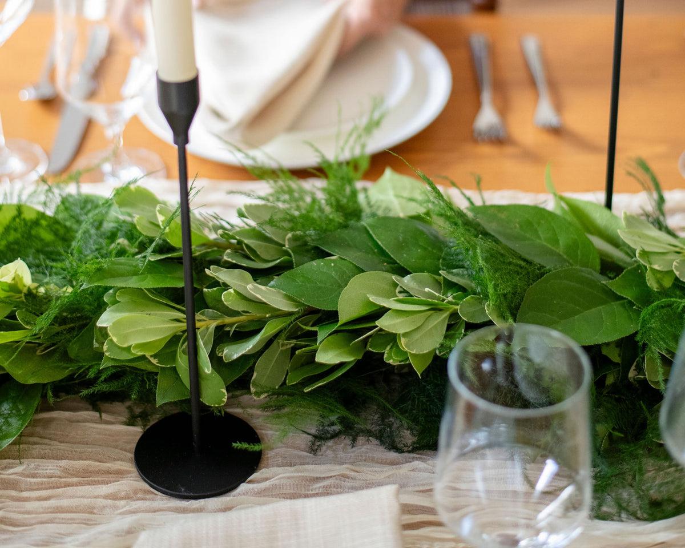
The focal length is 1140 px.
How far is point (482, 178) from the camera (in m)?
0.98
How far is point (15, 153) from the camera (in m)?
1.01
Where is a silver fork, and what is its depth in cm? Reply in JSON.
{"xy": [485, 83], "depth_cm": 108.3}
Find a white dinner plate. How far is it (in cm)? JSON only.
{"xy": [343, 105], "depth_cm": 102.0}
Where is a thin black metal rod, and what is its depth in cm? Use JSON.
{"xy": [189, 291], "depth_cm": 68.3}
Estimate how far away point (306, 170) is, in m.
0.99
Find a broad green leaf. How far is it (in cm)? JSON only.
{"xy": [538, 234], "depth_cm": 73.5}
